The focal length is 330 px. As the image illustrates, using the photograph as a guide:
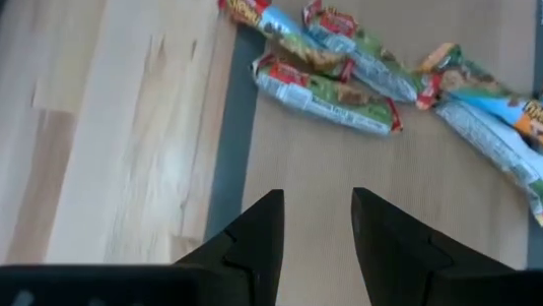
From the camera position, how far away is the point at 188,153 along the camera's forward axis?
0.901 ft

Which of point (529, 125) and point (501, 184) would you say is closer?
point (529, 125)

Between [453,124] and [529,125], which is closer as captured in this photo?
[529,125]

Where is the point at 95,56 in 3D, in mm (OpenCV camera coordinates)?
(-147, -81, 283)

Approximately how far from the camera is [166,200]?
0.271 metres

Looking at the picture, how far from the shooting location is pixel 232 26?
0.939 feet

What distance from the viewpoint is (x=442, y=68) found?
0.269m

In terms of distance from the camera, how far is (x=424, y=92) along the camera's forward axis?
10.36 inches

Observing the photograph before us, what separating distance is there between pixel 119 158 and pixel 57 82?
8.2 cm

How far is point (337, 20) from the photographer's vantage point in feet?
0.866

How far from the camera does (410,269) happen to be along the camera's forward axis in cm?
6.4

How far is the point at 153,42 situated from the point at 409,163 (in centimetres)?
24.2

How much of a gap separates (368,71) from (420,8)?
86 millimetres

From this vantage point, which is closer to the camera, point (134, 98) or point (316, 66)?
point (316, 66)

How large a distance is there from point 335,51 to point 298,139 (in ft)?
0.252

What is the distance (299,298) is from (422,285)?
0.224m

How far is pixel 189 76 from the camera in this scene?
28.1cm

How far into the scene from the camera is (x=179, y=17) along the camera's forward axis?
0.287 metres

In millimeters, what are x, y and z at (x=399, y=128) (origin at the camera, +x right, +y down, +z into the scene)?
(103, -20, 257)

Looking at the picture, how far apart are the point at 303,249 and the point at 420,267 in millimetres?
215

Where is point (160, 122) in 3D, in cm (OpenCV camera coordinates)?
(-9.1, -2.5, 27.7)
